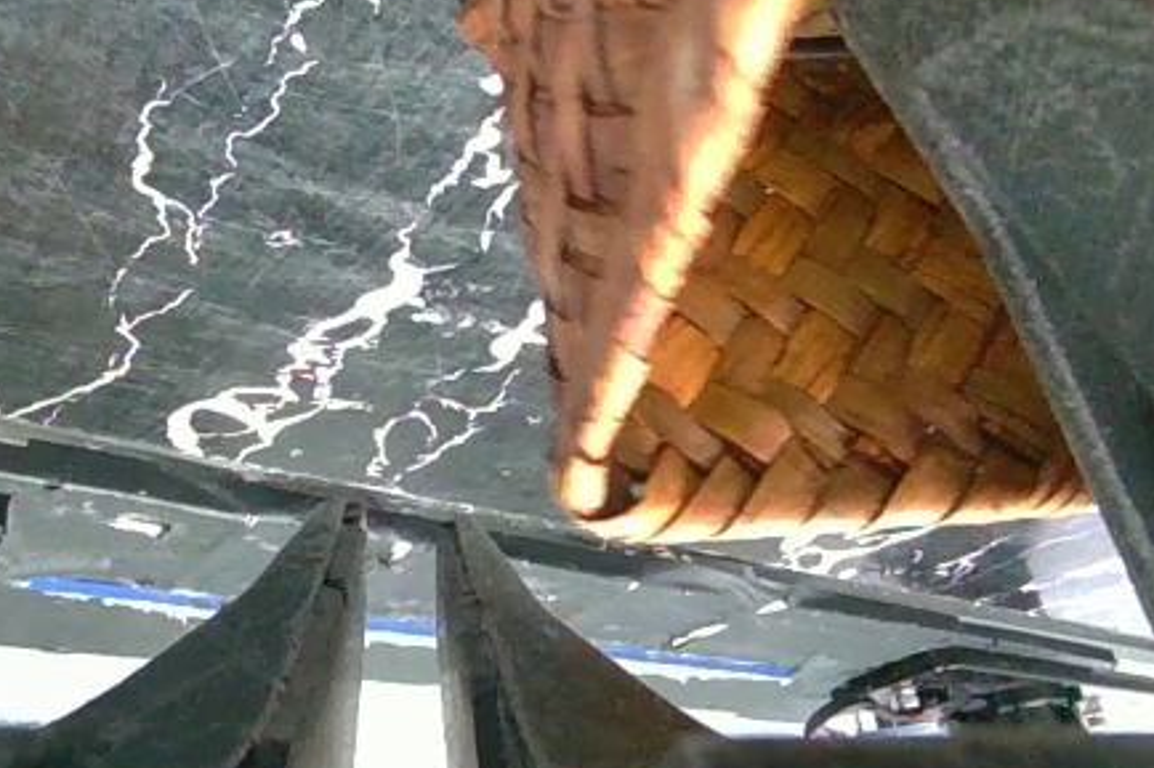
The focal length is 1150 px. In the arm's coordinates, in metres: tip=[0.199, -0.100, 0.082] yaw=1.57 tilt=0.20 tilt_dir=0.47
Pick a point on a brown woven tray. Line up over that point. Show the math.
Brown woven tray: at (788, 362)
Going straight down, the gripper lands at: (359, 133)
Error right in the picture ≈ 0.047 m
Error up in the picture ≈ 0.023 m, ignoring height (the point only appears below the landing spot because of the viewpoint)
Picture right, in the arm's axes = (cos(yaw), sin(yaw)) = (cos(1.57), sin(1.57)) = (0.001, 1.000)
Picture up, in the arm's axes = (-sin(yaw), cos(yaw)) = (-1.000, 0.001)
Move = error right · picture right + error up · picture up = 0.047 · (0.001, 1.000) + 0.023 · (-1.000, 0.001) = (-0.023, 0.047) m
Goal = tip + move = (0.199, -0.100) + (-0.023, 0.047) = (0.176, -0.053) m
Length of the move = √((-0.023)² + 0.047²) = 0.052 m
Lined up before the move (within 0.02 m)? 0.052 ≥ 0.02, so no
